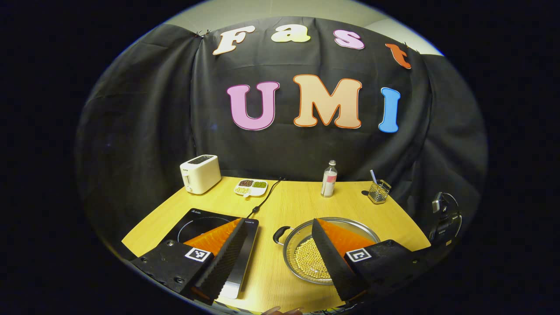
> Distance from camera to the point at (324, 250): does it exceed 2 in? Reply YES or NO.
YES
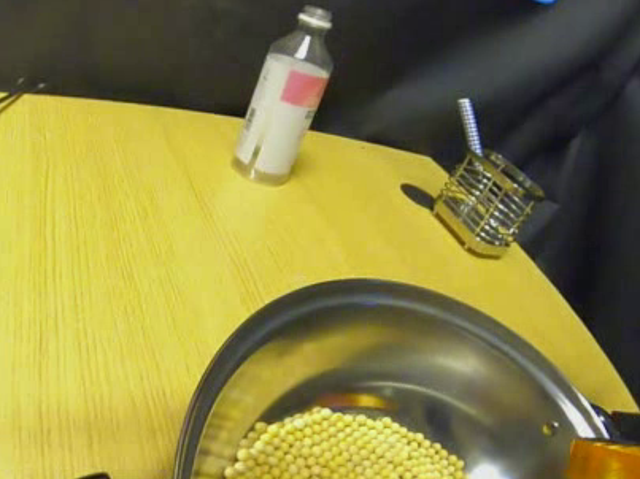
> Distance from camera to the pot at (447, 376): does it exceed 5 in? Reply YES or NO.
YES
